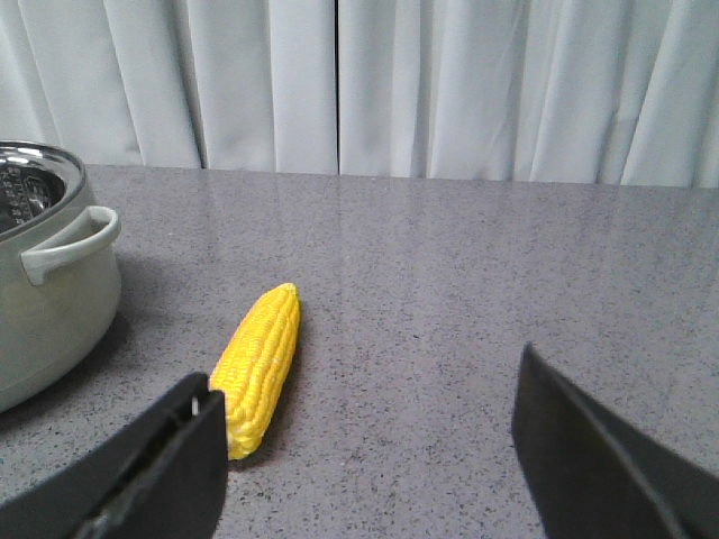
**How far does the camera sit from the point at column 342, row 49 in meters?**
0.70 m.

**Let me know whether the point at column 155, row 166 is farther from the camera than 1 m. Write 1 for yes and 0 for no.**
0

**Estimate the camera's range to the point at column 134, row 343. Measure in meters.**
0.46 m.

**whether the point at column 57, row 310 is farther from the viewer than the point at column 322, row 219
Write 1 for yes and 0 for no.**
0

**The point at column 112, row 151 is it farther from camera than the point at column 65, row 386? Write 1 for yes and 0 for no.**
1

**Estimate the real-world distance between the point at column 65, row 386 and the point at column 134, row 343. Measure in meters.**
0.06 m.

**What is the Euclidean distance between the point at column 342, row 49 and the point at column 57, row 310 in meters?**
0.47 m.

